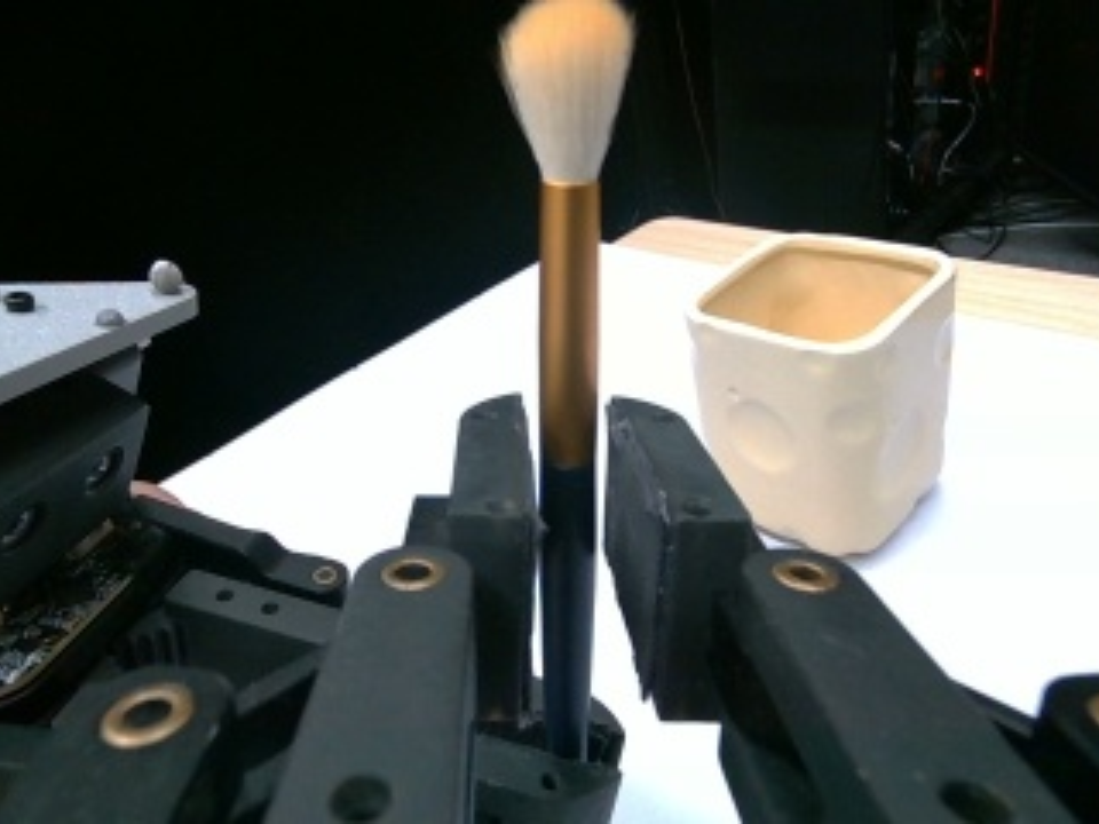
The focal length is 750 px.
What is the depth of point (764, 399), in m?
0.29
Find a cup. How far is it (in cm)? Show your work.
Position in the image: (822, 472)
Edges: (698, 387), (945, 400)
Size in pixels = √((945 − 698)² + (400 − 387)²) = 247 px
True size ≈ 9.6 cm
Depth = focal length × true size / size in pixels = 750 × 9.6 / 247 = 29.1 cm
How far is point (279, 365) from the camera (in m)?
1.24
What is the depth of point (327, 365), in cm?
130.9
